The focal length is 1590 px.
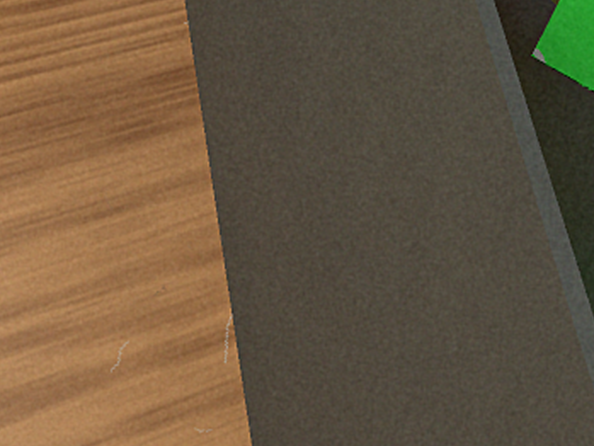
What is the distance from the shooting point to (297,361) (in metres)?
0.468

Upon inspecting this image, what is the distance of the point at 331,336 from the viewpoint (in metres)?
0.435

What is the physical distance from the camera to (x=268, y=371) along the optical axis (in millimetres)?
500

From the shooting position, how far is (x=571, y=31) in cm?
41.3
